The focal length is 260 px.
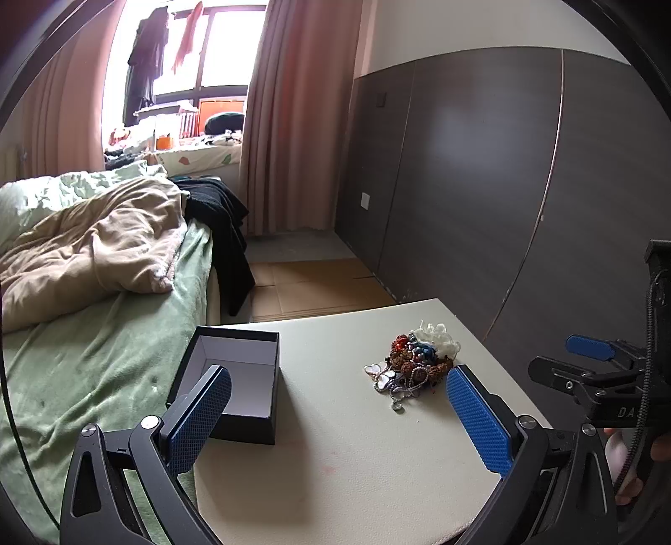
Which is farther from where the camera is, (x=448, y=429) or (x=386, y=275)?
(x=386, y=275)

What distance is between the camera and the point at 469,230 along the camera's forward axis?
2.525 ft

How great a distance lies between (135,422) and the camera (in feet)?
0.644

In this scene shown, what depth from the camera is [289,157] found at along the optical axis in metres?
1.431

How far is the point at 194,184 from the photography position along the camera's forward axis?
1006mm

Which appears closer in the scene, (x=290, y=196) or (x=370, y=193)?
(x=370, y=193)

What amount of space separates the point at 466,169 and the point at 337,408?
837 mm

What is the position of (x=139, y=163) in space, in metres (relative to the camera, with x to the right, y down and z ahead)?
(-0.982, -0.636, 0.877)

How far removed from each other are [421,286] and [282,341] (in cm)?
82.6

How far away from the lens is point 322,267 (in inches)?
57.09

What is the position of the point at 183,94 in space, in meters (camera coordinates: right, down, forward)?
(-1.452, -1.866, 1.574)

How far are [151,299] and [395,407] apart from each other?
1.418 feet

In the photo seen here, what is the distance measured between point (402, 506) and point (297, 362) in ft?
0.717

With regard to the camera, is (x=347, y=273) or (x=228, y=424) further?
(x=347, y=273)

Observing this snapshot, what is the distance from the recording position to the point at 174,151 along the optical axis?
4.029 feet

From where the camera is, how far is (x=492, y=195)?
656 mm

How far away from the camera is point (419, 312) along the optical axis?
0.447 metres
